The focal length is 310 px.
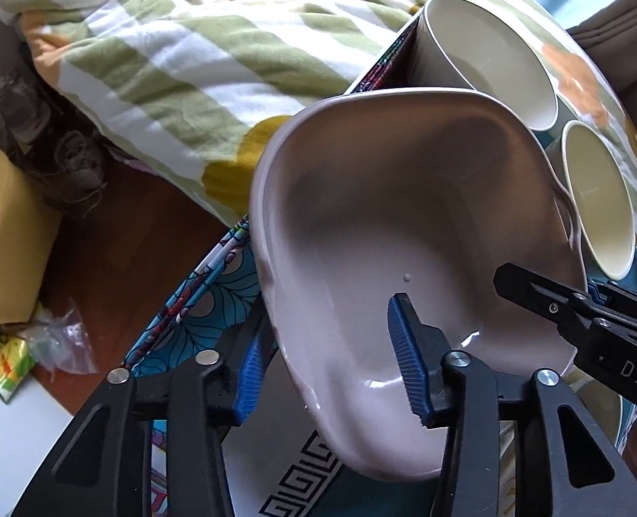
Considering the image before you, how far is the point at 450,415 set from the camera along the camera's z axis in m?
0.067

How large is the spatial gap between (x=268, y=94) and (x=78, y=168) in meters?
0.786

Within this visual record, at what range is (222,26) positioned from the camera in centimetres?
34.4

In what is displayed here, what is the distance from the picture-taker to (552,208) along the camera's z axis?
0.130 m

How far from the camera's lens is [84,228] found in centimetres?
83.2

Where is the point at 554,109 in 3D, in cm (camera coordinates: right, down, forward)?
(16.3, -9.9, 14.8)

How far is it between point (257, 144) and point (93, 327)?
0.874 metres

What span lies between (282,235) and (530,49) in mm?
236

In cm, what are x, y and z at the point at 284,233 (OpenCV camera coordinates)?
(-1.4, -1.0, 12.2)

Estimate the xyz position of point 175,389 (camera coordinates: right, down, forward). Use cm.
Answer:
(-3.7, 3.5, 6.9)

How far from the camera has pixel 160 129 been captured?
385mm

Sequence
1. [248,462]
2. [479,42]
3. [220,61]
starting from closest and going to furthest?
[248,462], [479,42], [220,61]

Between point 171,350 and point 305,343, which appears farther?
point 171,350

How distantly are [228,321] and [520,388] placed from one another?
4.95 inches

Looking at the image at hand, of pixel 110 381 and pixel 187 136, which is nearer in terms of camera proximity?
pixel 110 381

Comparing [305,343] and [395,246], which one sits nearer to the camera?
[305,343]

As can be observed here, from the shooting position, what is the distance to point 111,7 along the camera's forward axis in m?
0.329

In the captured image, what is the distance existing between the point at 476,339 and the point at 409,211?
0.289 feet

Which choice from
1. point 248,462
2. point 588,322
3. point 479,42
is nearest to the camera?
point 588,322

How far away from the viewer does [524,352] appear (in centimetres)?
14.2

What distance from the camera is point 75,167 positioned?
2.383 ft

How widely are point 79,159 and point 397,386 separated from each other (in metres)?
1.065

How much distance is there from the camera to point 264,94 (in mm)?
378
